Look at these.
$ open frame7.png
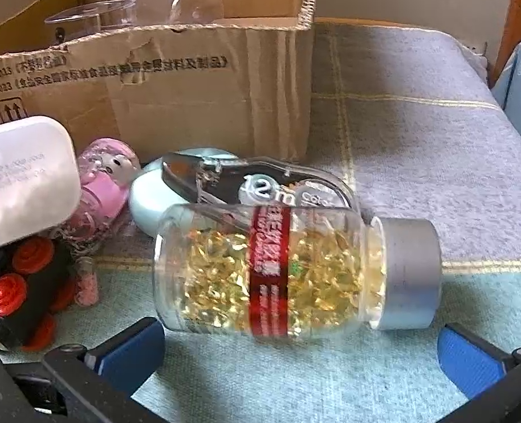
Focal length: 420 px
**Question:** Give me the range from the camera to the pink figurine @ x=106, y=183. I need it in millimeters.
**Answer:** 187

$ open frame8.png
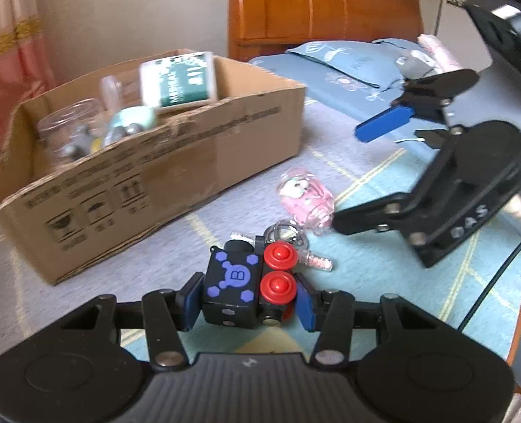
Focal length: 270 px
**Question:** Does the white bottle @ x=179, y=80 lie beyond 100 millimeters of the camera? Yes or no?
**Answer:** yes

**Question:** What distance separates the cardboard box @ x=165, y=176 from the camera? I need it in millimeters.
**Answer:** 168

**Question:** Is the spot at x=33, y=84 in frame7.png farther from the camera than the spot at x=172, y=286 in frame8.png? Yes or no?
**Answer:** yes

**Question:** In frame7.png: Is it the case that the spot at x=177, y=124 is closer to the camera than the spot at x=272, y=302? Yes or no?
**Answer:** no

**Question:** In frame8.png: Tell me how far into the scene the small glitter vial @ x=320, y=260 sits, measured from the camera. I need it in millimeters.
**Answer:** 174

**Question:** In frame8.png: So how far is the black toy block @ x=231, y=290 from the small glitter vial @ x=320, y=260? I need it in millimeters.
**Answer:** 71

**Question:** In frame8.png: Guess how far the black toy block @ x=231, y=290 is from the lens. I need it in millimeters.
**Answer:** 127

